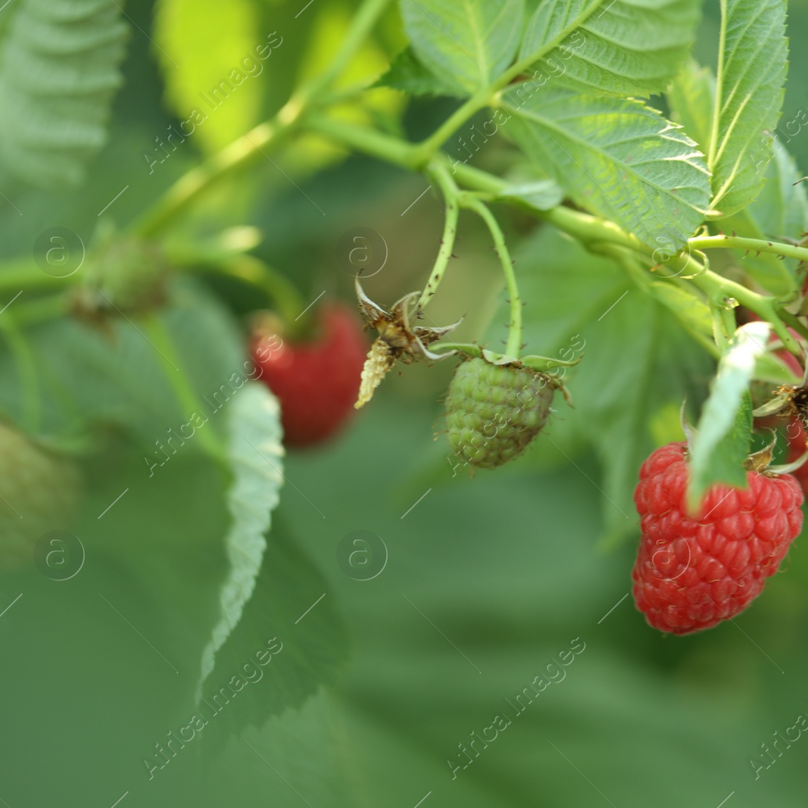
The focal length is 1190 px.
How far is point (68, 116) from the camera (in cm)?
16.8
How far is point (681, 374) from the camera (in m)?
0.152
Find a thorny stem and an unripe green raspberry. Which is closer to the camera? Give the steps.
Thorny stem: pixel (565, 219), depth ≈ 13.4 cm
Unripe green raspberry: pixel (6, 494), depth ≈ 15.9 cm
Compare the depths: 13.4 < 15.9
Answer: thorny stem
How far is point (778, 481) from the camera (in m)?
0.129
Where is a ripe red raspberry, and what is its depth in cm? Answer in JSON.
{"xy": [706, 543], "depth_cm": 12.6}
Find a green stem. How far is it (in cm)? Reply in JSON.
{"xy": [509, 274], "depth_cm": 12.7}
